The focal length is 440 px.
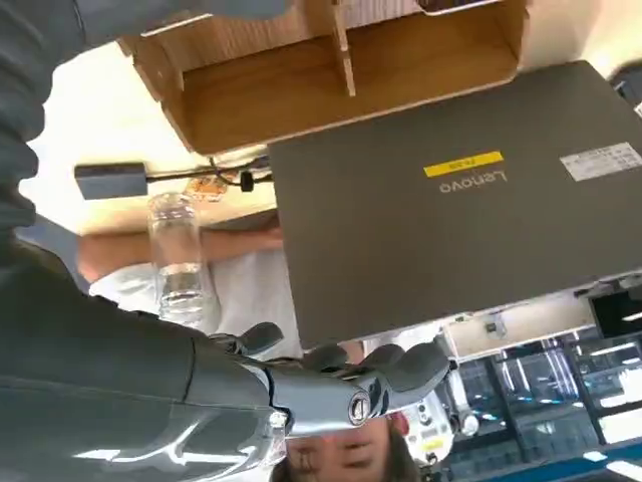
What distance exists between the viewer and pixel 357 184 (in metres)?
0.415

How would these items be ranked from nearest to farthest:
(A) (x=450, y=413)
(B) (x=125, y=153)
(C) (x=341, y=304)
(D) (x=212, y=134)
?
(D) (x=212, y=134) < (C) (x=341, y=304) < (B) (x=125, y=153) < (A) (x=450, y=413)

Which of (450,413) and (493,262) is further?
(450,413)

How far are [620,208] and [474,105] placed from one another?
173mm

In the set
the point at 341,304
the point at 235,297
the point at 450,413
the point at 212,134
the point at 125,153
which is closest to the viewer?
the point at 212,134

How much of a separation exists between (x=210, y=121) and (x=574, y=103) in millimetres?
372

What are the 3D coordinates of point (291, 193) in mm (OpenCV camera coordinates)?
(-28, -46, 422)

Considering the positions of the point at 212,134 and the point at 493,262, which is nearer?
the point at 212,134

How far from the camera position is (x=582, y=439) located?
4543mm

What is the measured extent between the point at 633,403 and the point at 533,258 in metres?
5.475

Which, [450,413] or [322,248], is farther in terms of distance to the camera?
[450,413]

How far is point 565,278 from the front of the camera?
0.328 m

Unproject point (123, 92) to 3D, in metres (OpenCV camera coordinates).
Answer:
(-0.173, -0.130, 0.384)

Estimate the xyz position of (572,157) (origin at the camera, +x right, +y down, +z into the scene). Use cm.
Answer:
(23.1, -7.7, 39.3)

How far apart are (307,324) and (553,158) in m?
0.272

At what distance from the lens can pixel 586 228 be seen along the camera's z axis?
0.349 metres

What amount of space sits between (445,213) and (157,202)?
36.2 cm

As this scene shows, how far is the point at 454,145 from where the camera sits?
1.387 ft

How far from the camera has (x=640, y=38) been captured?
0.466 meters

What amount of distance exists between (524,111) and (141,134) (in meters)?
0.385

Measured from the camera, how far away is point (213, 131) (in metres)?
0.253

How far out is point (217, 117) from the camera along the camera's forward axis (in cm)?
25.6

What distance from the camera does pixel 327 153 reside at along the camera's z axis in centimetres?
44.4
